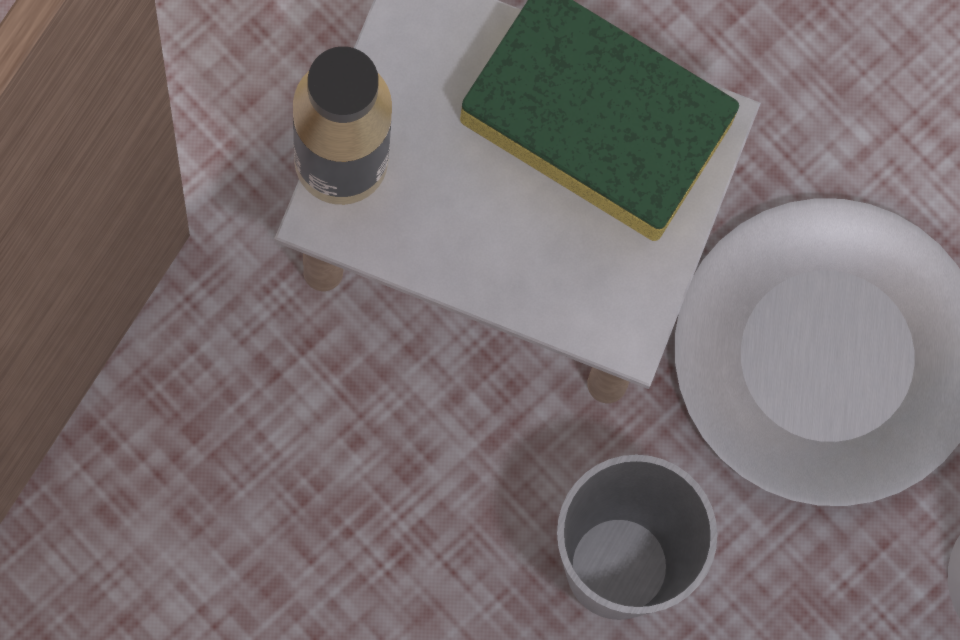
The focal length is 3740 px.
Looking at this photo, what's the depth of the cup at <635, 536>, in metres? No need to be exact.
Roughly 1.8 meters from the viewpoint.
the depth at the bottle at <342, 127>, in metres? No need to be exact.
About 1.6 meters.
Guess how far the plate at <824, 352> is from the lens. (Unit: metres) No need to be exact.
1.8 meters or so.
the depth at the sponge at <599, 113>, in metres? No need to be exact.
I'd estimate 1.7 meters.
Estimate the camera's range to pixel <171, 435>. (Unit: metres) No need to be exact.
Roughly 1.8 meters from the viewpoint.
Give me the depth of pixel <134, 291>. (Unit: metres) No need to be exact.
About 1.7 meters.
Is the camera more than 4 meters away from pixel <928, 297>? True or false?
false
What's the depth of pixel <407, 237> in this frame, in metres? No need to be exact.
Its depth is about 1.7 meters.
